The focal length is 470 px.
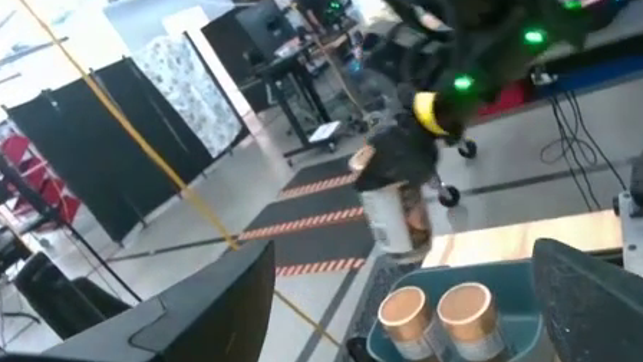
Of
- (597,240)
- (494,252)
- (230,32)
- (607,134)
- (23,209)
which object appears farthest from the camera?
(230,32)

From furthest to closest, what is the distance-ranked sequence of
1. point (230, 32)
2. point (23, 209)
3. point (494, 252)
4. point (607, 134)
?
point (230, 32)
point (23, 209)
point (607, 134)
point (494, 252)

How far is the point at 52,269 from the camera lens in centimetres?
163.2

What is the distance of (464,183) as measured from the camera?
2.608 metres

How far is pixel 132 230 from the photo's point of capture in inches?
195.96

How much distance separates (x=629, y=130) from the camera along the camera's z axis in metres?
2.230

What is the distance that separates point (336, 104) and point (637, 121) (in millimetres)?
2613

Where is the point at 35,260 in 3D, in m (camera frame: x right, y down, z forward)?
(-0.926, 0.259, 1.597)

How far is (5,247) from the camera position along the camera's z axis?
2.470 m

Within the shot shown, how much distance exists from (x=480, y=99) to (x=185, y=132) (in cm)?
522.4

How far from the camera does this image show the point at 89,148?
4729 millimetres

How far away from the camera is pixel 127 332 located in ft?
0.215

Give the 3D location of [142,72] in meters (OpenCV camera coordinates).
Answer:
(-1.869, -1.144, 5.086)

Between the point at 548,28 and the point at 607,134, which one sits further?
the point at 607,134

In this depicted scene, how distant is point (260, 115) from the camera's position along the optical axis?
18.357 ft

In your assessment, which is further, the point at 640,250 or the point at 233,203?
the point at 233,203

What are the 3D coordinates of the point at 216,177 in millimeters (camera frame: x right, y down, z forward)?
(-1180, -42, 5408)

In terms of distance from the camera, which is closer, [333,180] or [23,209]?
[23,209]

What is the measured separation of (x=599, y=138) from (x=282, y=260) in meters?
1.941

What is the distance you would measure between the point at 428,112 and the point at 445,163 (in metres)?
2.695

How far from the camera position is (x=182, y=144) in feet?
17.349

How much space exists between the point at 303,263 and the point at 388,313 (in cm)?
225.6

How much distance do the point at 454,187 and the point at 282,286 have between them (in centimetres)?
113.0
